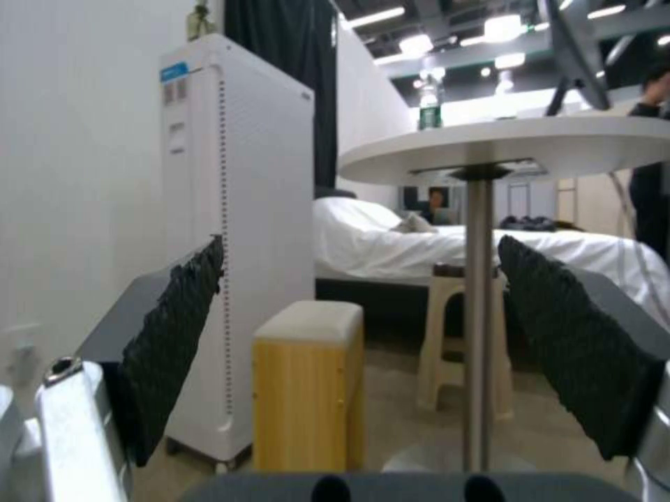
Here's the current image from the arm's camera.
Give me the depth of the spot at pixel x=188, y=225. In inches, please. Roughly is fine. Format: JSON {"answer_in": 42}
So how far is the spot at pixel x=322, y=239 from the spot at pixel x=433, y=205 in inches? Roughly is fine. Format: JSON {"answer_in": 100}
How distant is the spot at pixel x=290, y=154 from the spot at pixel x=38, y=195 in inches? Roughly is fine. Format: JSON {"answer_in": 33}
Given the spot at pixel x=290, y=154 and the spot at pixel x=219, y=329, return the one farther from the camera. Format: JSON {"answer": "spot at pixel x=290, y=154"}
How far away does the spot at pixel x=322, y=239 sit from the point where this was shot in inches? Roughly is fine. Format: JSON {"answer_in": 88}
